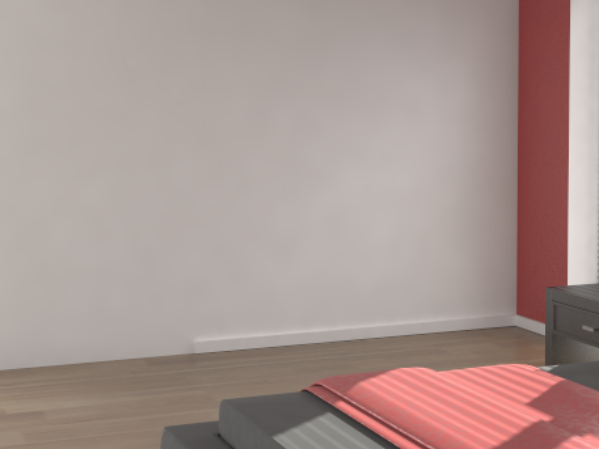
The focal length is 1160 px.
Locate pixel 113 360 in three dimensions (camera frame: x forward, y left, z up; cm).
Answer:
(581, 92, -68)

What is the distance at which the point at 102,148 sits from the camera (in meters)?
5.69

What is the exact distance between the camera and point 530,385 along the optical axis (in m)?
3.90

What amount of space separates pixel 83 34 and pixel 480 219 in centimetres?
242

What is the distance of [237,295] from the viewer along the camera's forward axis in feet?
19.8

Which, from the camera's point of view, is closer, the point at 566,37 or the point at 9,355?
the point at 9,355

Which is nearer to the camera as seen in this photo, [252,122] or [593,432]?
[593,432]

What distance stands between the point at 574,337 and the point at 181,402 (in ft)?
5.74

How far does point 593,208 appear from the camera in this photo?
6.16 meters

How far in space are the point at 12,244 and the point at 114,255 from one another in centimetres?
50

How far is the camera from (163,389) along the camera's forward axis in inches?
206

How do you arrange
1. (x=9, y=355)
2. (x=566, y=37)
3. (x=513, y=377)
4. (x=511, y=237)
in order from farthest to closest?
(x=511, y=237) → (x=566, y=37) → (x=9, y=355) → (x=513, y=377)

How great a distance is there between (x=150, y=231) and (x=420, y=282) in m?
1.55

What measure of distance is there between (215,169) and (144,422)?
1622 mm

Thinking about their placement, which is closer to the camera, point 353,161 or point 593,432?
point 593,432

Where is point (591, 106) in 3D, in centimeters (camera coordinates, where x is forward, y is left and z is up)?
(610, -154, 62)

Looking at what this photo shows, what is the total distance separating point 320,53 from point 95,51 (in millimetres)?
1186

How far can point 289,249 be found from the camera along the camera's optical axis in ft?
20.0

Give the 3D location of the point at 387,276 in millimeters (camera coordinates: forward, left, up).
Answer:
(6324, -477, -283)

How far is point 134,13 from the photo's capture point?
224 inches

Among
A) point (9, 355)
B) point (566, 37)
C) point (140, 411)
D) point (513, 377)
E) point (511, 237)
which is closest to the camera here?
point (513, 377)

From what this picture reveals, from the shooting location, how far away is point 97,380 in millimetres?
5412

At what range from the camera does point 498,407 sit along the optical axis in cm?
354
